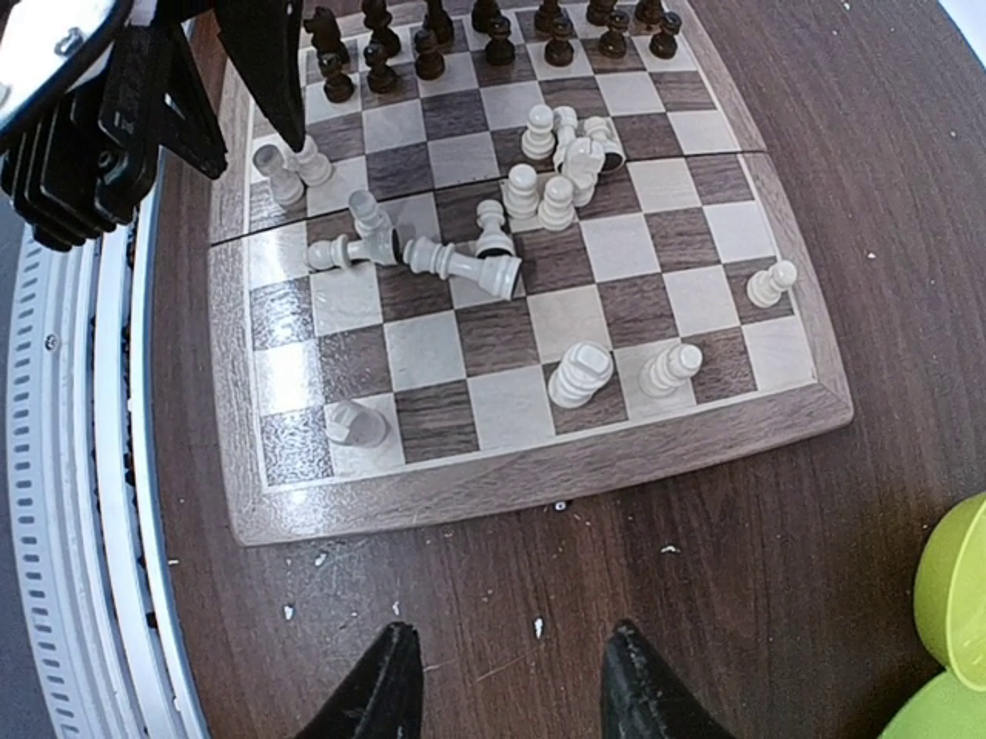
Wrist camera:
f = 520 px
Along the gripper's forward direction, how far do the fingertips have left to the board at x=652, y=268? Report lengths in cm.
15.7 centimeters.
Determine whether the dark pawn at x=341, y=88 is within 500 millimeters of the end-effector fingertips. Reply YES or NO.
YES.
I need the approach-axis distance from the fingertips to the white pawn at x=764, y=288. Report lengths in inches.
5.6 inches.
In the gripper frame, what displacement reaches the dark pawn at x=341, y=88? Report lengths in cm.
Left: 8.5 centimeters, up: 12.4 centimeters, forward: 21.1 centimeters.
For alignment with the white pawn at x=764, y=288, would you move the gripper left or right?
Right.
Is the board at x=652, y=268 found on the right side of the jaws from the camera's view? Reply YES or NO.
YES.
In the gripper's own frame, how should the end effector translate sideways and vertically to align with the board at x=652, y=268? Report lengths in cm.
Right: 6.4 centimeters, up: 3.8 centimeters.
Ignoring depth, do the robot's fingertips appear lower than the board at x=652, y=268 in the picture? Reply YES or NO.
YES.
